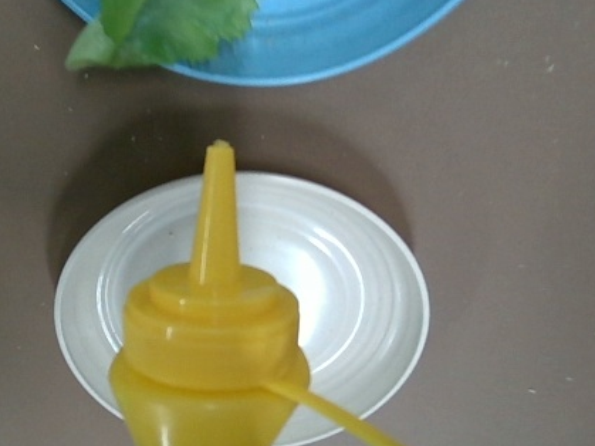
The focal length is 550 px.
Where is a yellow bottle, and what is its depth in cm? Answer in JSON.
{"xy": [210, 323], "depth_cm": 11.1}
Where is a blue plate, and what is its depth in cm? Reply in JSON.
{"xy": [334, 14], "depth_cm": 21.3}
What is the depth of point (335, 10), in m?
0.21
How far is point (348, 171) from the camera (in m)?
0.27
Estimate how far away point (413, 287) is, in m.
0.28
